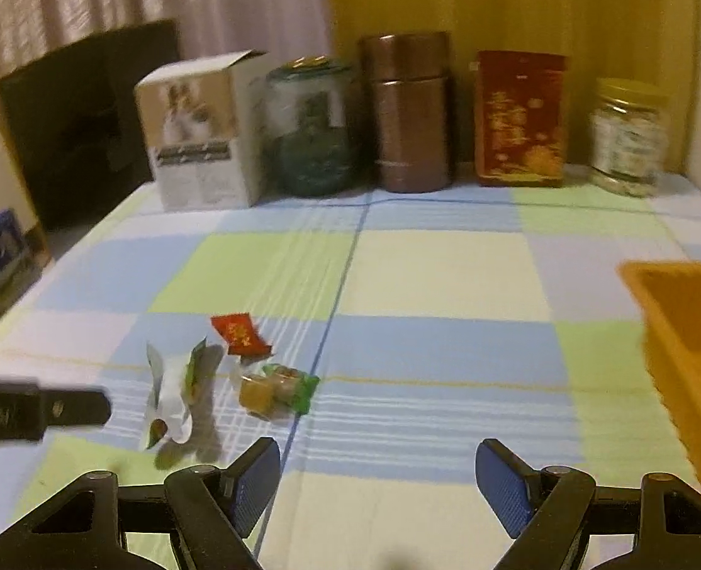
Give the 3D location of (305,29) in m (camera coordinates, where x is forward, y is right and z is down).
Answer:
(1.302, -0.146, -0.792)

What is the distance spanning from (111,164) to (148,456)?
0.696 metres

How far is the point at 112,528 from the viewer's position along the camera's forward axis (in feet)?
0.206

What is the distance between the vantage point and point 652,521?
0.061 m

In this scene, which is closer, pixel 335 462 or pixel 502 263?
pixel 335 462

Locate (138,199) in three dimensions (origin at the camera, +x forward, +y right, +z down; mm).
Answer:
(670, -326, -138)

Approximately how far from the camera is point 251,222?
1.786ft

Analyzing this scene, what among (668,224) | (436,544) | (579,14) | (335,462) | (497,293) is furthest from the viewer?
(579,14)

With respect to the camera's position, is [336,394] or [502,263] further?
[502,263]

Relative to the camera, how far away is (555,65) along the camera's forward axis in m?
0.455

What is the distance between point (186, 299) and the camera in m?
0.420

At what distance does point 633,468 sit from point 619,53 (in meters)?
0.547

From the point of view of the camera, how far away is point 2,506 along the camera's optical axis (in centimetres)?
23.1

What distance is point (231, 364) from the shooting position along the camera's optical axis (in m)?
0.338

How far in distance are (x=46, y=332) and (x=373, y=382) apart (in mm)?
337

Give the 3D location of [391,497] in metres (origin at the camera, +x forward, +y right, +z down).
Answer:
(0.229, 0.021, 0.111)

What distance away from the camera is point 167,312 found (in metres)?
0.405

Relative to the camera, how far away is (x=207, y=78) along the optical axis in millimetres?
491

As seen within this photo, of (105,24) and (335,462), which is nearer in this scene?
(335,462)

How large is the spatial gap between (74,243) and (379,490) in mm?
928

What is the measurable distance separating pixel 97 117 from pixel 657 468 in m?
0.925

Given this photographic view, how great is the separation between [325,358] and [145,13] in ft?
5.033

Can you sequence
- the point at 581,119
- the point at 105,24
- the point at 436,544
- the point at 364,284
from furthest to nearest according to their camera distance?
the point at 105,24 → the point at 581,119 → the point at 364,284 → the point at 436,544
